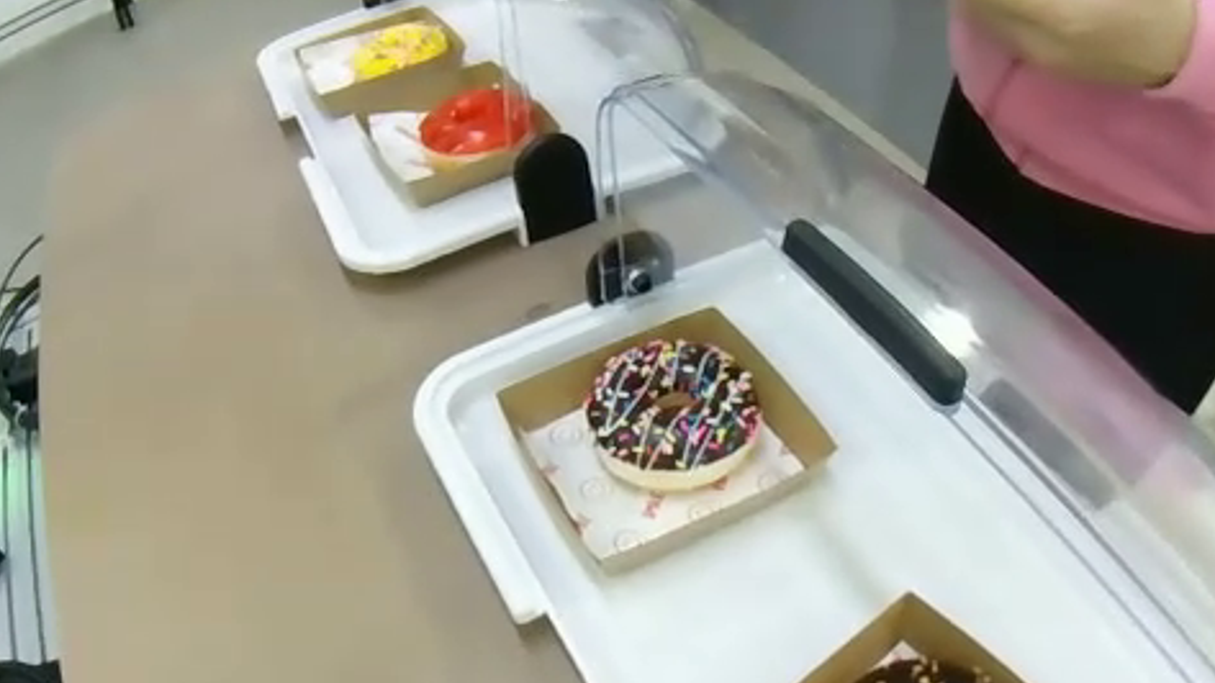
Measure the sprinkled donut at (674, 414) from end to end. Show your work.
Real span ≈ 8.8 cm
Edge pixels: (594, 436), (752, 394)
Span in the image = √((752 − 594)² + (436 − 394)²) = 163 px
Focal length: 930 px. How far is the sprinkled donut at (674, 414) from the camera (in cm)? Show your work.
Depth = focal length × real span / span in the image = 930 × 8.8 / 163 = 50.2 cm
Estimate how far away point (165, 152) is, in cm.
75.4
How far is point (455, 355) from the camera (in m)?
0.573
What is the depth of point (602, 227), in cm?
65.1
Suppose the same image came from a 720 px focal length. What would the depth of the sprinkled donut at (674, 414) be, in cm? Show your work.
Depth = focal length × real span / span in the image = 720 × 8.8 / 163 = 38.9 cm
